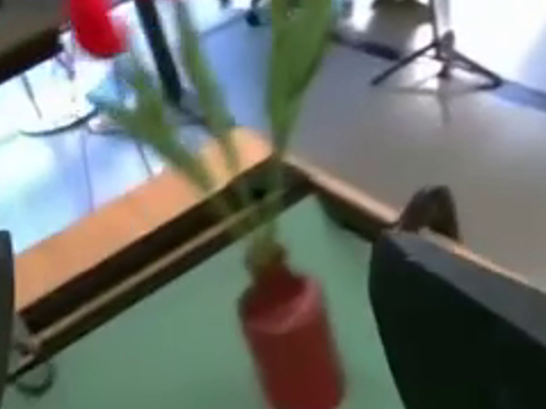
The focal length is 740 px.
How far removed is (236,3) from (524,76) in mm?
1453

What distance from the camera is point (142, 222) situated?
73.4 centimetres

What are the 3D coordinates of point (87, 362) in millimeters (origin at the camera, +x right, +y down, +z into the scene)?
(-153, 129, 605)

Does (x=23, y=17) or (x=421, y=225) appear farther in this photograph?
(x=23, y=17)

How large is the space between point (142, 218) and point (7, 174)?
209.4 cm

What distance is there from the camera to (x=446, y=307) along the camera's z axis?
0.301ft

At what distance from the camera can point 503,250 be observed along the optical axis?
1865mm

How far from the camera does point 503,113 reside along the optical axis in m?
2.317

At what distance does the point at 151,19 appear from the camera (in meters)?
2.632

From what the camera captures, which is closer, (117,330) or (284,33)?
(284,33)

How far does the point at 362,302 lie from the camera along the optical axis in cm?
60.9

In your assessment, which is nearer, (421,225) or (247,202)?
(247,202)

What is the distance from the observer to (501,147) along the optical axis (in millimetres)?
2189

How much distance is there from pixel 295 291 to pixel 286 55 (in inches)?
6.52

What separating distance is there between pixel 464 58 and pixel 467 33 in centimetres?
19.3

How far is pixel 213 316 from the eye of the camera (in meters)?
0.624

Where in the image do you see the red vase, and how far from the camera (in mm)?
(291, 346), 493 mm

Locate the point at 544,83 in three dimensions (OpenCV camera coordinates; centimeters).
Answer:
(80.5, -37.4, 239.0)
